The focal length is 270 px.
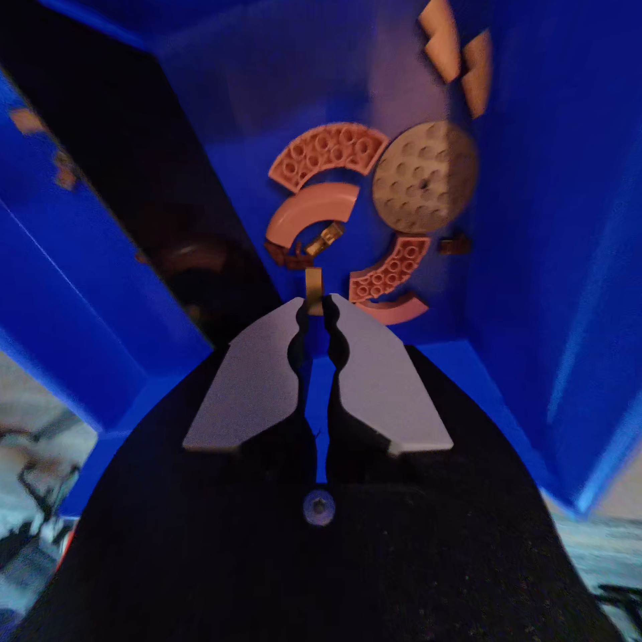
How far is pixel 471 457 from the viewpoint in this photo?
0.200ft

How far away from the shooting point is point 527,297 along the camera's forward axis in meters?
0.108

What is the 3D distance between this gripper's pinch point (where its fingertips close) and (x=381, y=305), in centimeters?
4.9

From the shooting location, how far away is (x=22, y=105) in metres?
0.126

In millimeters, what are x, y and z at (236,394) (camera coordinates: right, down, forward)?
(-24, 21, 76)

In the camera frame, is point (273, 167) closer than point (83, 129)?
No

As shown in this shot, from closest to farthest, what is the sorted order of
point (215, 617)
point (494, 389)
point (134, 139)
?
1. point (215, 617)
2. point (134, 139)
3. point (494, 389)

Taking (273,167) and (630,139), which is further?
(273,167)

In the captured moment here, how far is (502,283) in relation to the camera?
12.3 cm

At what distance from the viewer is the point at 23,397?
4.884 feet

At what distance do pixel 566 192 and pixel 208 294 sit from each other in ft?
0.421

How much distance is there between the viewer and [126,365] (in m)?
0.223

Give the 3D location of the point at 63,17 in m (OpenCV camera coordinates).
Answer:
(-0.076, -0.090, 0.080)

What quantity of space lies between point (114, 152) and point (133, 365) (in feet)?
0.633

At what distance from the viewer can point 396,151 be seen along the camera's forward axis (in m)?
0.124

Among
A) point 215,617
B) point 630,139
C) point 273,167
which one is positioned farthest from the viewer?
point 273,167

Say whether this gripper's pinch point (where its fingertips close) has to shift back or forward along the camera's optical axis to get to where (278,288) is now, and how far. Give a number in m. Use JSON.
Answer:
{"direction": "forward", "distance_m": 0.033}

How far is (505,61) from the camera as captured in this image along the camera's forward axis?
0.094m

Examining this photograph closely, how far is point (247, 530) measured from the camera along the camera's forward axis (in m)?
0.046

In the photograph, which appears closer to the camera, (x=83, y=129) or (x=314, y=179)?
(x=83, y=129)

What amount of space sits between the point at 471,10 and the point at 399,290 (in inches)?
4.64

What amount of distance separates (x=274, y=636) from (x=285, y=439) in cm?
3.5

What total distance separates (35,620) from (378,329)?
0.098 metres

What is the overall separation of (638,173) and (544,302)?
4.8 centimetres

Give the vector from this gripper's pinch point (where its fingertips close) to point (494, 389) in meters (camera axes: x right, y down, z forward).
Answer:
(0.100, 0.049, 0.010)

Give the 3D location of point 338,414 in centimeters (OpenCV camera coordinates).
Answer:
(0.5, 2.5, 7.1)

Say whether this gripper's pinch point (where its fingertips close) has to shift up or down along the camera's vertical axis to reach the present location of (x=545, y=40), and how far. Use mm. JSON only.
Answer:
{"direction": "up", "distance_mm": 70}
